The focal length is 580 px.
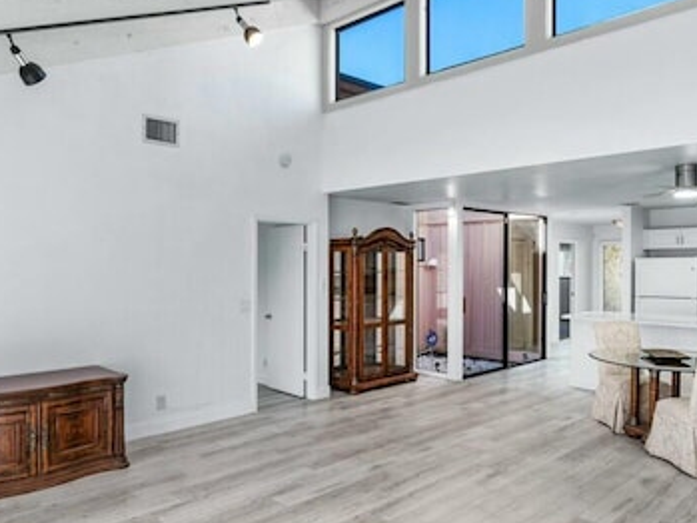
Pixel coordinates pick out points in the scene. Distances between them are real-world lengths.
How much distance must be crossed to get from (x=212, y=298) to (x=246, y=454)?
1.60 meters

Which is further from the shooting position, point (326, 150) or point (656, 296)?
point (656, 296)

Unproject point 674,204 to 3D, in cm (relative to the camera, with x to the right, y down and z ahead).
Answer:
(443, -77, 783)

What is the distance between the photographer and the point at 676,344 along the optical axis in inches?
242

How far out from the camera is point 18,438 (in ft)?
12.7

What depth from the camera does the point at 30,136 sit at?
14.7 feet

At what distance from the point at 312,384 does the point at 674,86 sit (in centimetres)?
450

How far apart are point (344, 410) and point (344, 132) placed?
2.98m

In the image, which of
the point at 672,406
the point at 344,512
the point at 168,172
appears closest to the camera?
the point at 344,512

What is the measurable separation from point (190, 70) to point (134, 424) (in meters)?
3.25

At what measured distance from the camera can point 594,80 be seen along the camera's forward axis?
425 centimetres

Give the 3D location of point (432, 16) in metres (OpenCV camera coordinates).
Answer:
(0.82, -2.40, 5.70)

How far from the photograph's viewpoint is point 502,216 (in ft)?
27.5

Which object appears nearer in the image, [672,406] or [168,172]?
[672,406]

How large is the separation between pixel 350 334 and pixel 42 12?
4.45 meters

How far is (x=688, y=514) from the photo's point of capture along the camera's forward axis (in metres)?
3.47

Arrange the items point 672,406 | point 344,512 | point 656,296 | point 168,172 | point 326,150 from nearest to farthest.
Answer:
1. point 344,512
2. point 672,406
3. point 168,172
4. point 326,150
5. point 656,296

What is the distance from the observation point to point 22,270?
446 centimetres

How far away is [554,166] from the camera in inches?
187

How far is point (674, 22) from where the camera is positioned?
3854mm

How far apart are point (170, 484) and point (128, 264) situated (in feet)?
6.42

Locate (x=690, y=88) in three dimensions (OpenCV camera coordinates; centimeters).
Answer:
(225, -113, 379)

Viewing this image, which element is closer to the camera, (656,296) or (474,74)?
(474,74)
